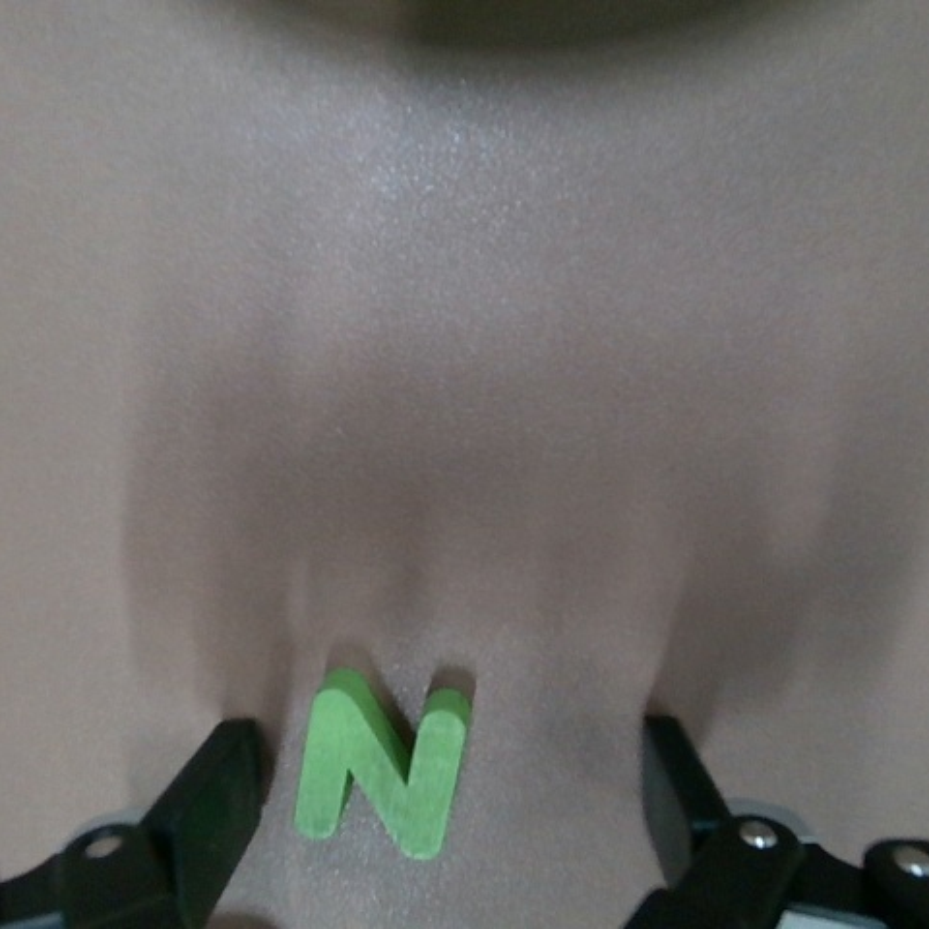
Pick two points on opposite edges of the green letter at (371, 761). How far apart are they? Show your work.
Real span ≈ 2.9 cm
Edge pixels: (305, 748), (455, 778)
Apparent span = √((455 − 305)² + (778 − 748)²) = 153 px
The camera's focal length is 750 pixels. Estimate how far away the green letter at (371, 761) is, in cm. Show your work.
Distance = focal length × real span ÷ apparent span = 750 × 2.9 ÷ 153 = 14.2 cm
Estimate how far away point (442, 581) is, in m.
0.141
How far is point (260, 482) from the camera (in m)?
0.139
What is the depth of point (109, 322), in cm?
13.4
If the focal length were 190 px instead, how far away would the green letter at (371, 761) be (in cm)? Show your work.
Distance = focal length × real span ÷ apparent span = 190 × 2.9 ÷ 153 = 3.6 cm
